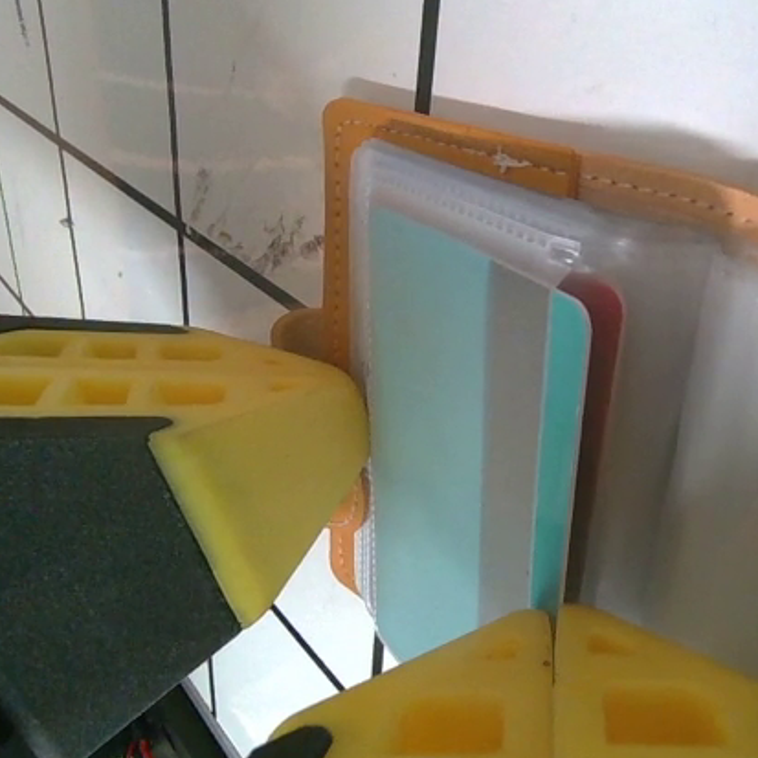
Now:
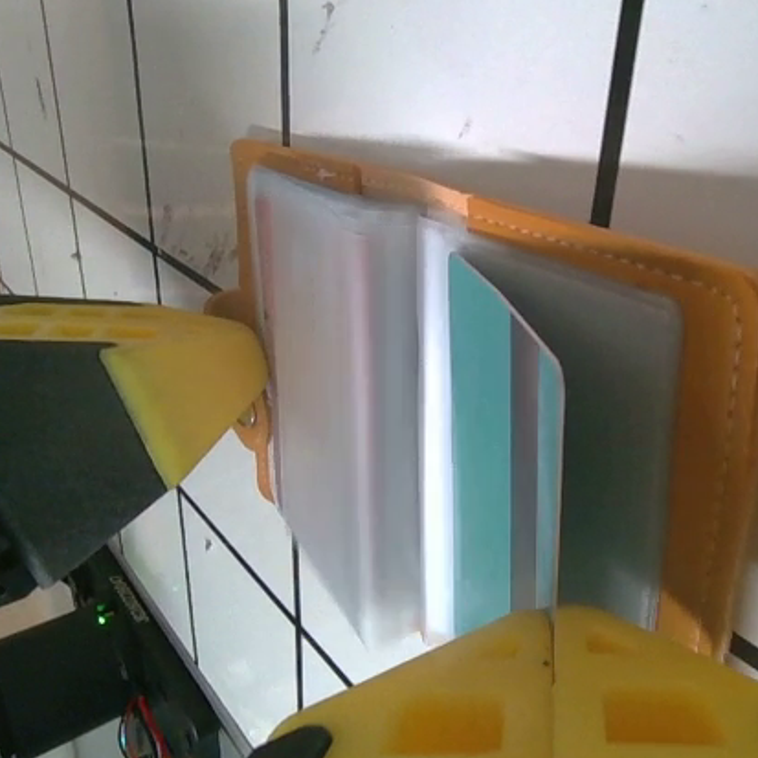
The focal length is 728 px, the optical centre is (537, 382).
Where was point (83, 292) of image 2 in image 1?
[76, 271]
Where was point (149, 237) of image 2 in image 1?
[174, 211]
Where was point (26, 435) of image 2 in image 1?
[31, 558]
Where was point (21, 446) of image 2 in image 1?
[22, 575]
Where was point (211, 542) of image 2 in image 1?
hidden
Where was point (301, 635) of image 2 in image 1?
hidden
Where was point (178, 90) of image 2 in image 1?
[232, 13]
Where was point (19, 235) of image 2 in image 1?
out of view
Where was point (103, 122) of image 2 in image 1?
[110, 53]
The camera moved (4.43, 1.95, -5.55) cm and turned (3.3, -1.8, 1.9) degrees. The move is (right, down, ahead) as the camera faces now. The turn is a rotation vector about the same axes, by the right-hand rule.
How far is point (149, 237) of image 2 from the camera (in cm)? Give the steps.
Match in image 1: (174, 211)
Lens distortion: small
Without the rotation = (174, 211) rotated by (-3.3, 1.8, -1.9) degrees = (201, 268)
Disparity in x = 201 − 149 = 52 px
Pixels from centre = 201 − 537 = -336 px
Depth = (focal length × move right − pixels from centre × move ahead) / disparity = (728 × 4.43 − (-336) × (-5.55)) / 52 = (3225.04 − 1864.8) / 52 = 1360.24 / 52 = 26.2 cm
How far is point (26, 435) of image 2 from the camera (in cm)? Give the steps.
Match in image 1: (31, 558)
Lens distortion: small
Without the rotation = (31, 558) rotated by (-3.3, 1.8, -1.9) degrees = (63, 615)
Disparity in y = 615 − 435 = 180 px
Pixels from centre = 615 − 382 = 233 px
Depth = (focal length × move down − pixels from centre × move ahead) / disparity = (728 × 1.95 − 233 × (-5.55)) / 180 = (1419.6 − (-1293.15)) / 180 = 2712.75 / 180 = 15.1 cm
